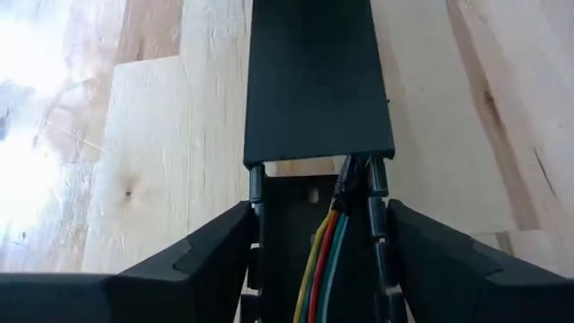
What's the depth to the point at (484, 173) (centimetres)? 14.8 cm
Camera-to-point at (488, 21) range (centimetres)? 18.0 cm
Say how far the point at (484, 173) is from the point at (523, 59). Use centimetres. 7.9 cm
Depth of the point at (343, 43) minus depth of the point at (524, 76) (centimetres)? -5.4 cm
